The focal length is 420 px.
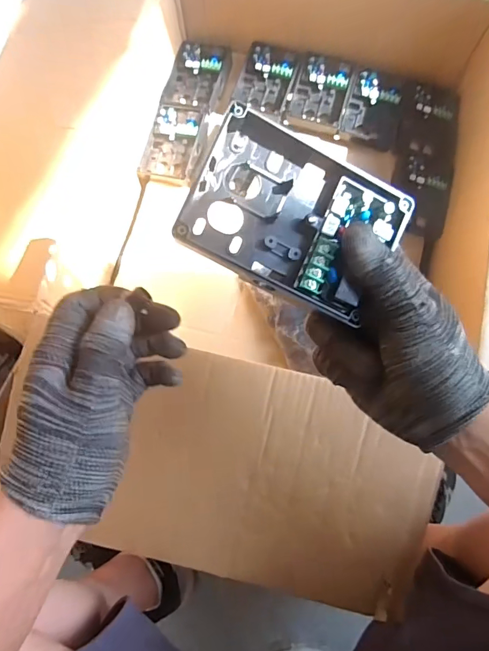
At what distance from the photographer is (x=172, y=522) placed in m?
0.435

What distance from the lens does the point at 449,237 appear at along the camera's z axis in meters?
0.617

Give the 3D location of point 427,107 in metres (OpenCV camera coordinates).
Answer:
(0.292, -0.348, 0.671)

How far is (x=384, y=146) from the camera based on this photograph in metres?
0.676

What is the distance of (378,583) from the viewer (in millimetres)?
415

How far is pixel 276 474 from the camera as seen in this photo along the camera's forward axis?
0.429m

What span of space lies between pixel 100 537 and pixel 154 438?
0.111m

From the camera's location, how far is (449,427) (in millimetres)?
249

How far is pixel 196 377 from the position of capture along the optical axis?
17.29 inches

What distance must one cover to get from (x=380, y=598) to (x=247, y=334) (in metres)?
0.353

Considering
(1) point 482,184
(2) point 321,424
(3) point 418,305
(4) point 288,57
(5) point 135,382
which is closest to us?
(3) point 418,305

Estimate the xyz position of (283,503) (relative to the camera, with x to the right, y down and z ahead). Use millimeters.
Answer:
(40, 187, 430)

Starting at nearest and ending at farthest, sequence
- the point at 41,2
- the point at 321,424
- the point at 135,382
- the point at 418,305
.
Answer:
the point at 418,305
the point at 135,382
the point at 321,424
the point at 41,2

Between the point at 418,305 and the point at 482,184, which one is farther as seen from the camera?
the point at 482,184

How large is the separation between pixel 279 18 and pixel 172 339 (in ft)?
2.009

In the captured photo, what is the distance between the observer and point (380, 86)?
66.2 cm

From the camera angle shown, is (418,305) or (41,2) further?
(41,2)

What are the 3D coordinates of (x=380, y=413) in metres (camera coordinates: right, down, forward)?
(0.091, 0.060, 0.277)

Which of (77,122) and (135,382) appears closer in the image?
(135,382)

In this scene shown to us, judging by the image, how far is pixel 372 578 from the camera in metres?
0.416

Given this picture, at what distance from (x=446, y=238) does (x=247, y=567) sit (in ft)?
1.721

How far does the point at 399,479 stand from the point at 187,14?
731 millimetres

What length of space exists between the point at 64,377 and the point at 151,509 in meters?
0.249
